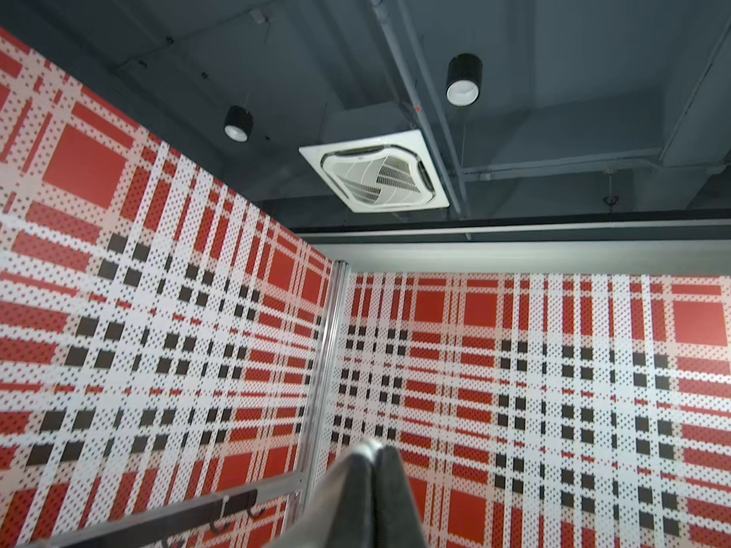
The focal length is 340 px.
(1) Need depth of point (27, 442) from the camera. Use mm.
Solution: 370 mm
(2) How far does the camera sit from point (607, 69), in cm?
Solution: 238.1 cm
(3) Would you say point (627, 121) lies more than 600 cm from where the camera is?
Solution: no
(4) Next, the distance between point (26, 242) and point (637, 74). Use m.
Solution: 3.314 m
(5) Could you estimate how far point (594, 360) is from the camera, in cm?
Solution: 61.3 cm
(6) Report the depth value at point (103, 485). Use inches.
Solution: 17.2 in
